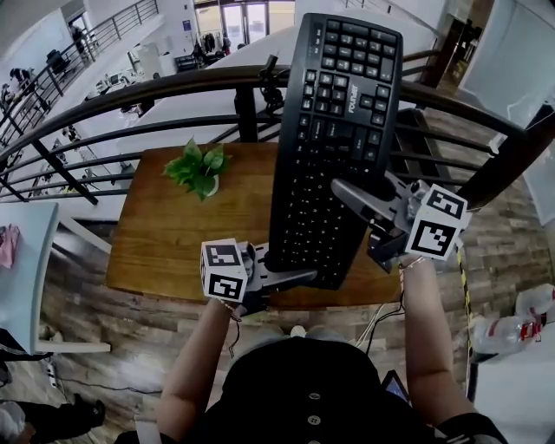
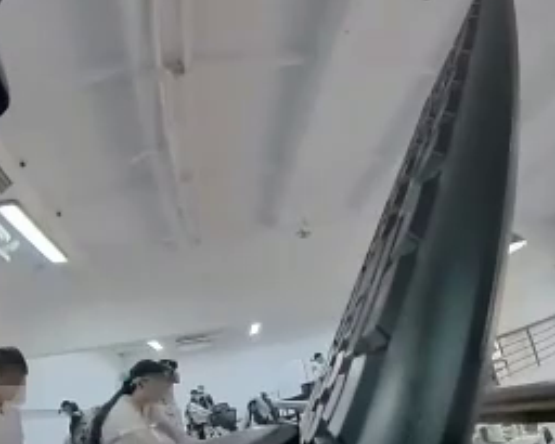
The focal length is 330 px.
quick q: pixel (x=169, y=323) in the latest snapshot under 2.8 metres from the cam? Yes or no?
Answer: No
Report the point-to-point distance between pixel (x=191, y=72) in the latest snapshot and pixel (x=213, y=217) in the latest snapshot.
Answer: ~2.20 metres
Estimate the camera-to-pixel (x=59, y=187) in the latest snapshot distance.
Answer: Close to 3.31 metres.
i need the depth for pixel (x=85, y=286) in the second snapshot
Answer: 4.63 metres, roughly.
